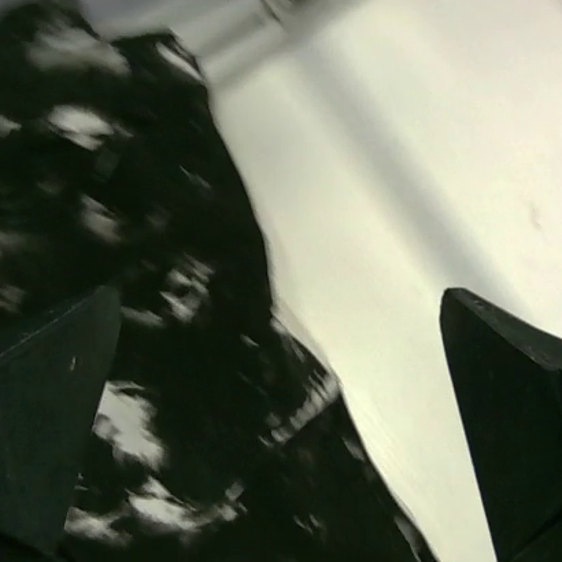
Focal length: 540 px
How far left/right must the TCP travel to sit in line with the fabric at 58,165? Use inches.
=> 5.6 left
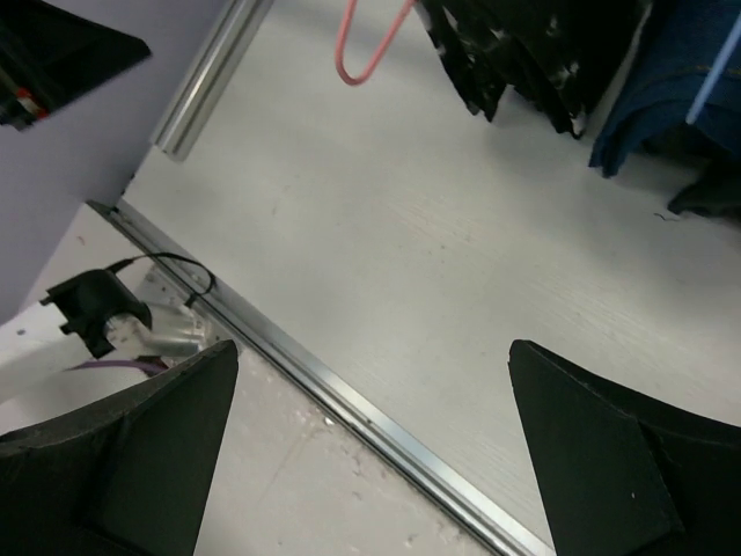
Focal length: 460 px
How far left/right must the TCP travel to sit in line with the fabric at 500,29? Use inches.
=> 3.8 right
